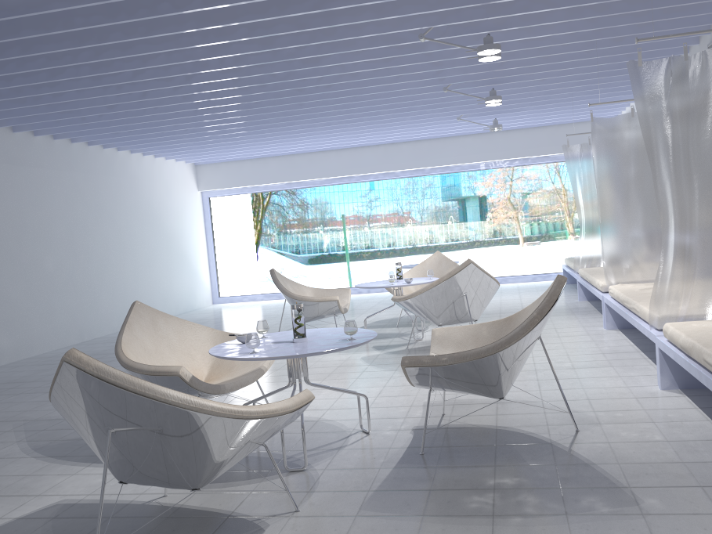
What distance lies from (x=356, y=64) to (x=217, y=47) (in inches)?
53.2

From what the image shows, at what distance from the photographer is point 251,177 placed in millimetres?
11957

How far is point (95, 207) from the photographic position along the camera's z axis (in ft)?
29.8

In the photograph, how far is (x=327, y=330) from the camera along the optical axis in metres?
3.72

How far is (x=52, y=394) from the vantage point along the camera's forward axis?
2.32 metres

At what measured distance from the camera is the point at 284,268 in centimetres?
1380

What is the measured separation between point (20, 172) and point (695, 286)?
691cm

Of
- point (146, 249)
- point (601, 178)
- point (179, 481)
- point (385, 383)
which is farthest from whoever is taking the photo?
point (146, 249)

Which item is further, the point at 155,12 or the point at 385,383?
the point at 385,383

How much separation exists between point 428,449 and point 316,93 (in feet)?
15.1

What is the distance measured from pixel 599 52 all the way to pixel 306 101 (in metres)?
2.93

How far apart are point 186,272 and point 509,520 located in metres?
9.71

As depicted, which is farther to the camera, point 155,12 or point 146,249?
point 146,249

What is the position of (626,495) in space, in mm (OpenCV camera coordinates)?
(985, 832, 2499)

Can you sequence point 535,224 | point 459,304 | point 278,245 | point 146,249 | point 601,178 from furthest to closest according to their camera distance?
point 278,245, point 535,224, point 146,249, point 601,178, point 459,304

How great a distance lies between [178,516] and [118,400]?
30.4 inches

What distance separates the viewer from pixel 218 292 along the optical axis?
12.4 m

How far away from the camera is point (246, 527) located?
2.54 m

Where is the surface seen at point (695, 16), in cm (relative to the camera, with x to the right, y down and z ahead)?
(272, -201, 555)

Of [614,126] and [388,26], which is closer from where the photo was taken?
[388,26]

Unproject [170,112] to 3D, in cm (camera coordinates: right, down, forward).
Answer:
(-193, -161, 729)

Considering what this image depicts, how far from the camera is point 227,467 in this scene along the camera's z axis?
7.85 feet

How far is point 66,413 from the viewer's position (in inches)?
93.3
